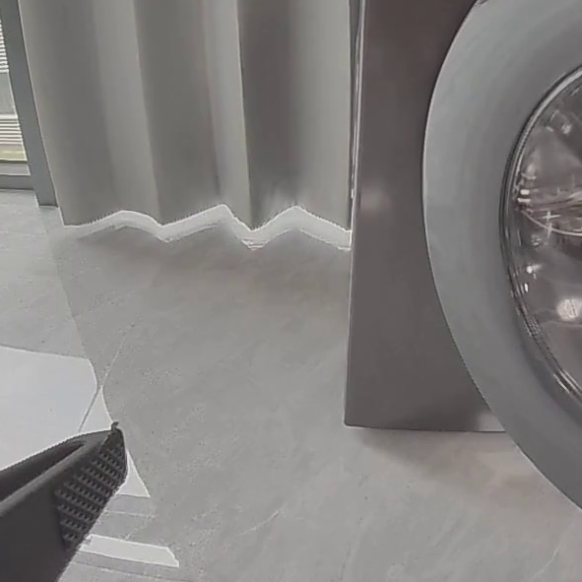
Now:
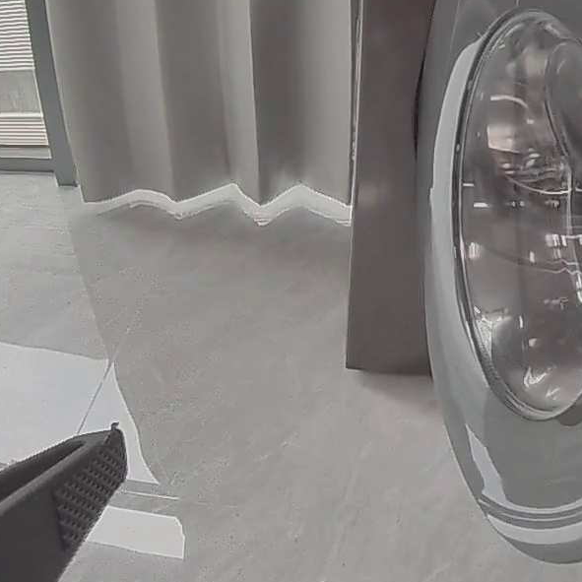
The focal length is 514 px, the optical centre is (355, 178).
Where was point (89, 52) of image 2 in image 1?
[66, 66]
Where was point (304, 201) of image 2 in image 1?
[300, 224]
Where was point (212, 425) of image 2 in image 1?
[196, 489]
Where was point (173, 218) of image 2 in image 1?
[159, 242]
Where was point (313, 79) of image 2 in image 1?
[309, 94]
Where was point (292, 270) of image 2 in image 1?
[286, 305]
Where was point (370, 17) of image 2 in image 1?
[372, 38]
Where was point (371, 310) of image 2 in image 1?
[373, 366]
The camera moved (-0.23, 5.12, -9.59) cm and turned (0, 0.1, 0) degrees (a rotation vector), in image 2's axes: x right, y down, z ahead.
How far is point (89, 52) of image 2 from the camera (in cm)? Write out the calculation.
In image 1: (66, 66)
Lens distortion: too large to triangulate
Depth: about 107.1 cm
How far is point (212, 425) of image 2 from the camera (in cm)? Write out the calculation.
In image 1: (196, 489)
Lens distortion: too large to triangulate
Depth: about 70.8 cm
